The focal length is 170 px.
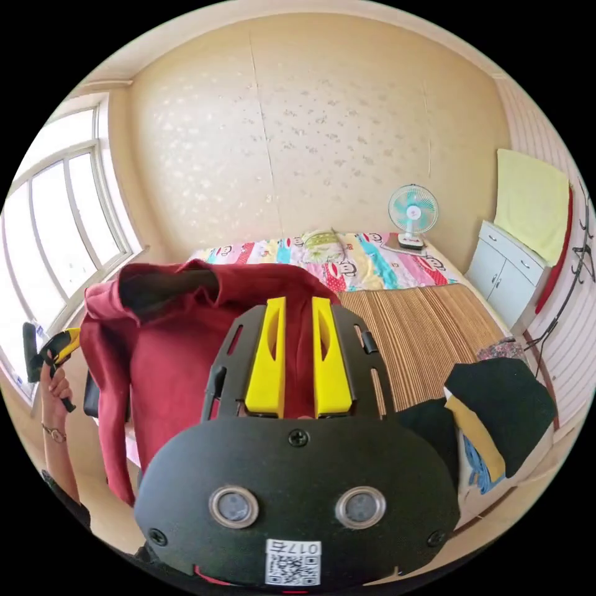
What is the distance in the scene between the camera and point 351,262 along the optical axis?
1.17 m

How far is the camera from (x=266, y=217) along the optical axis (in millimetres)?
1503

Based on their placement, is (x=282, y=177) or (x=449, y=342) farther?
(x=282, y=177)

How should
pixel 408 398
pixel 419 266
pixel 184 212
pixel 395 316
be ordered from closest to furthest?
pixel 408 398 < pixel 395 316 < pixel 419 266 < pixel 184 212

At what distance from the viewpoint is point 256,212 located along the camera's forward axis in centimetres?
146.8

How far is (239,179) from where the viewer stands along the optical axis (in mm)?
1269

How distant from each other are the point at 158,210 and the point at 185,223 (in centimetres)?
39.6

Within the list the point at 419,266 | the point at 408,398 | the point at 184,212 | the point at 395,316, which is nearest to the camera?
the point at 408,398

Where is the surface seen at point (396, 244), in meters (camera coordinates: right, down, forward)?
(0.870, -0.513, 1.325)

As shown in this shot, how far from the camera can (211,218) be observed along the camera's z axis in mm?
1500

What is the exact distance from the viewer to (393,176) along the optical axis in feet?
3.81

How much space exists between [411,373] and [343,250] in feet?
3.36

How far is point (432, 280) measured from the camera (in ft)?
2.95

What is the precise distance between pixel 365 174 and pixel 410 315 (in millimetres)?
1258

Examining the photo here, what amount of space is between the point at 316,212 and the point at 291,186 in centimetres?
32.5

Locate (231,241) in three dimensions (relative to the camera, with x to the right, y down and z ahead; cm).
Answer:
(-68.7, -63.6, 166.6)

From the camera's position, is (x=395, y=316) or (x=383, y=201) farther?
(x=383, y=201)

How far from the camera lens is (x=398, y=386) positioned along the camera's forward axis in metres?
0.51

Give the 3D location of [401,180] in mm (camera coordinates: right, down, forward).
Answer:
(951, -1111, 1177)

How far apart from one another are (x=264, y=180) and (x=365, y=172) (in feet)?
2.93

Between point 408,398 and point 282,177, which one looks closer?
point 408,398

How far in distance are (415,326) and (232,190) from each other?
1.74 meters

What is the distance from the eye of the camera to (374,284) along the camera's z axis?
0.96 m
